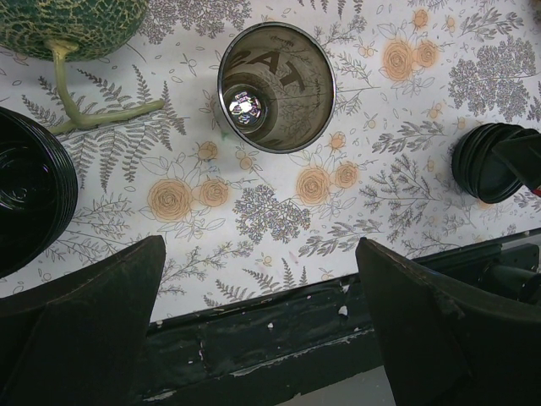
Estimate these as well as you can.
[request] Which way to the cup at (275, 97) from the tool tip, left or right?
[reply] Right
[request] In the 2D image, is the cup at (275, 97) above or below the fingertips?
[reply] Above
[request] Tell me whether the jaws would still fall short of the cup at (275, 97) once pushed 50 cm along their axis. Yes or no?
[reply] No
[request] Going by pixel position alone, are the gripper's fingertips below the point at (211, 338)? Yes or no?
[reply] No
